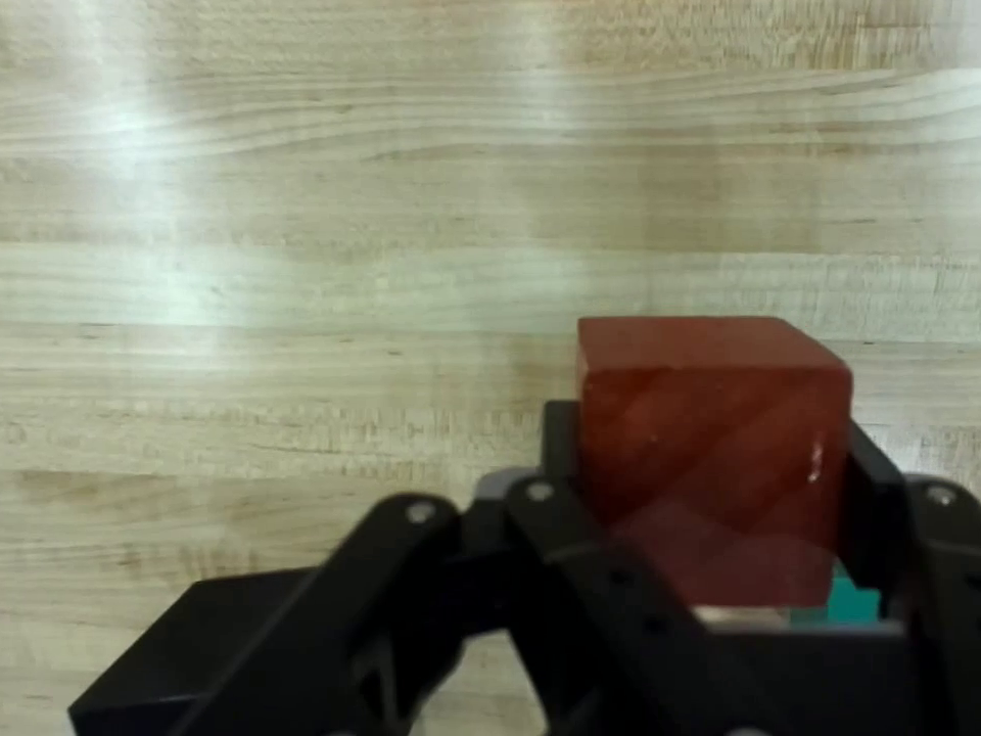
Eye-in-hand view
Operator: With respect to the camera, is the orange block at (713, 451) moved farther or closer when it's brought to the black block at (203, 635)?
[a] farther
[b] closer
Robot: [a]
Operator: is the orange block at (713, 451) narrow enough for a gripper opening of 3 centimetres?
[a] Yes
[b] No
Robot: [b]
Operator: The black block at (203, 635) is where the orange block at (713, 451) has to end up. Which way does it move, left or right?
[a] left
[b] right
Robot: [a]
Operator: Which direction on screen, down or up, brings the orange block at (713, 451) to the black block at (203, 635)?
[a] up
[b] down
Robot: [b]
